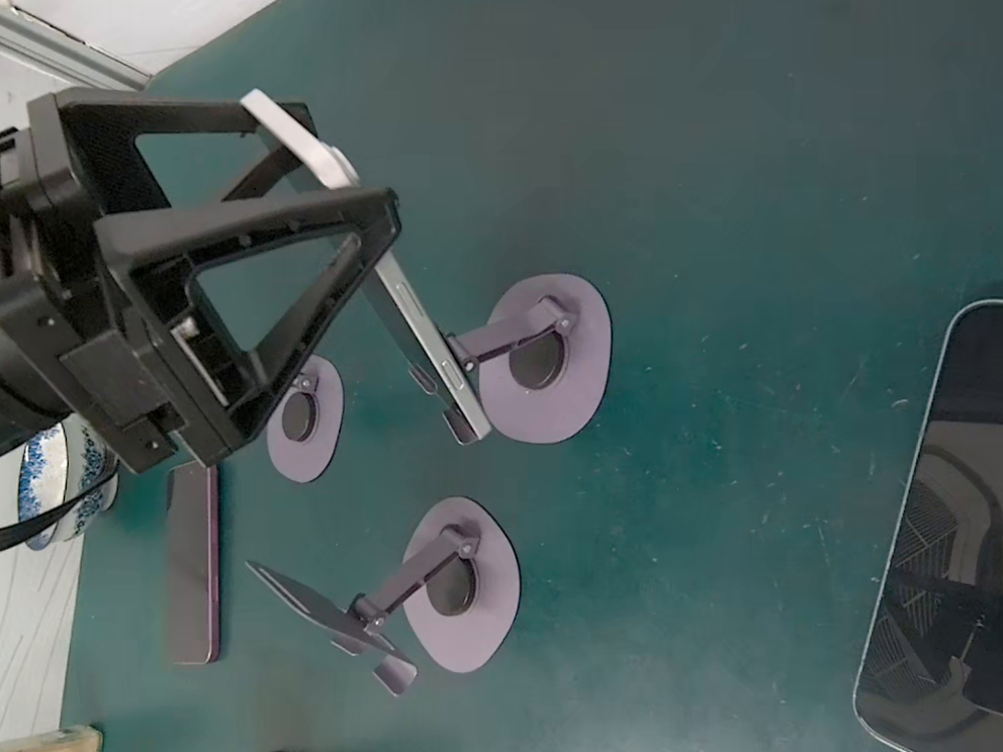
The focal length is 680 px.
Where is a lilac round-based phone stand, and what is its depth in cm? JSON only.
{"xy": [304, 427], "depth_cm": 47.7}
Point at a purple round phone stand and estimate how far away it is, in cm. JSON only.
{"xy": [459, 637], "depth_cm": 37.3}
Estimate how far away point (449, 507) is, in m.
0.39
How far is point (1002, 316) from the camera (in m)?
0.24
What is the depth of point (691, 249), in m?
0.32
